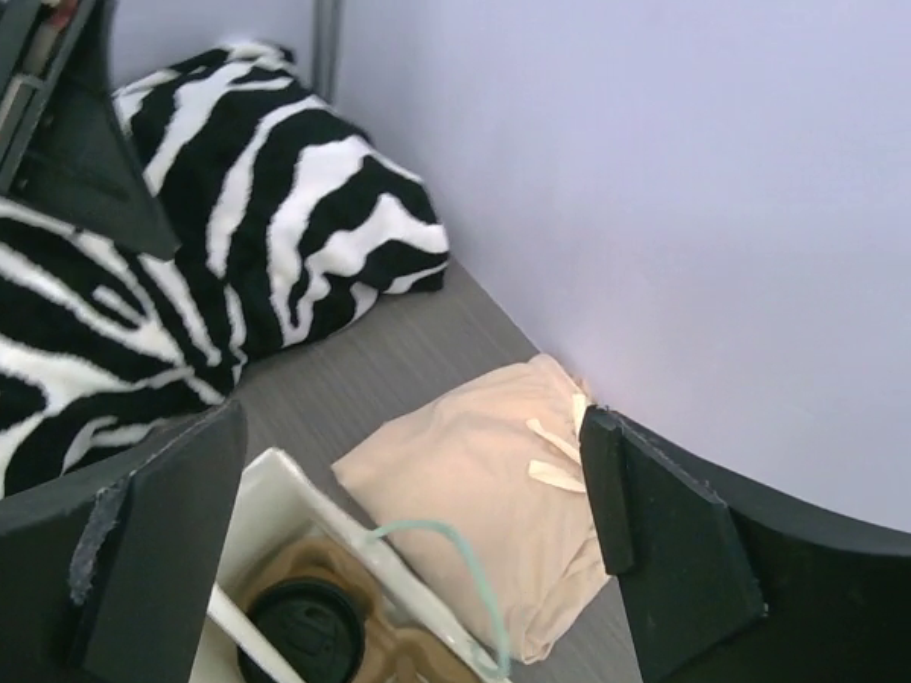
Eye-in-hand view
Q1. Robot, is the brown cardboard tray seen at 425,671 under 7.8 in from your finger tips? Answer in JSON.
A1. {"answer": false}

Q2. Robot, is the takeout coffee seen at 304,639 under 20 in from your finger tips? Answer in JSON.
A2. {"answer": true}

